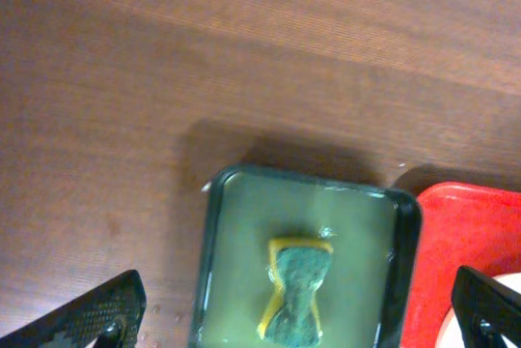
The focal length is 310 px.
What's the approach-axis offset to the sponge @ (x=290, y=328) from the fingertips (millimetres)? 120
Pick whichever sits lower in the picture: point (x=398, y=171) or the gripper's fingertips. the gripper's fingertips
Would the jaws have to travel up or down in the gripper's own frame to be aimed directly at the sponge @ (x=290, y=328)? down
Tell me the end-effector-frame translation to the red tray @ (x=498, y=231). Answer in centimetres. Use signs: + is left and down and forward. (-21.2, 12.9, 20.2)
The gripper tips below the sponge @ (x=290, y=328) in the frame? no
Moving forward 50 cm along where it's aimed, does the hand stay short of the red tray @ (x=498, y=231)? no
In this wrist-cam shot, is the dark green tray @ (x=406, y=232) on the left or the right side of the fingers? right
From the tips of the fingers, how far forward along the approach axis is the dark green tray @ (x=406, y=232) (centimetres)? 17.2
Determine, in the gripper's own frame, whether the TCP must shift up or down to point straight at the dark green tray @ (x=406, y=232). down
